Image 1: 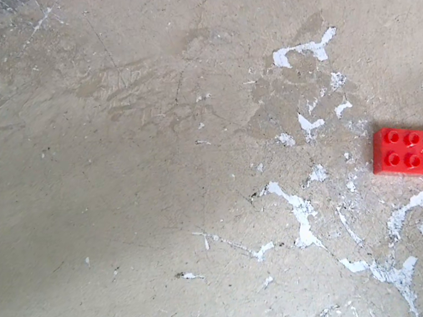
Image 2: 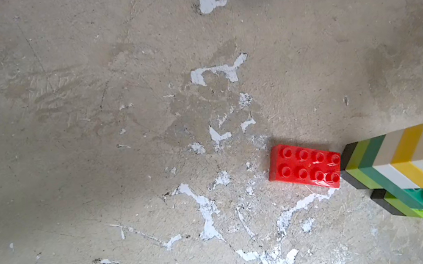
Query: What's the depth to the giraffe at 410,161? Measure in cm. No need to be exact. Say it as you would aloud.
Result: eighteen centimetres
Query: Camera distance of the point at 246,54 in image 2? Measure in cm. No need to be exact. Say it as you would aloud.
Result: twenty-nine centimetres
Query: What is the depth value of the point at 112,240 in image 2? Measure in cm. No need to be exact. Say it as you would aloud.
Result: twenty-four centimetres
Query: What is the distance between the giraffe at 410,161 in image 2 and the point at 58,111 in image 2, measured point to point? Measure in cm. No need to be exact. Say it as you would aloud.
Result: twenty-seven centimetres
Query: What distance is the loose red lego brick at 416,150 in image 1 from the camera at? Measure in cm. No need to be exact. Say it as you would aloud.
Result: twenty-five centimetres
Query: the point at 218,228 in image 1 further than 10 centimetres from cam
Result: yes
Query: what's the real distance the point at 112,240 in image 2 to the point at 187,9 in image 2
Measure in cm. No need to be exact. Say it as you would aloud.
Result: twenty-one centimetres
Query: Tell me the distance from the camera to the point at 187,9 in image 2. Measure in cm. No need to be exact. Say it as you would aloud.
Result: twenty-nine centimetres
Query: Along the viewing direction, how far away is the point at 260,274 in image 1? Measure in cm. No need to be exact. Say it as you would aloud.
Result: twenty-seven centimetres
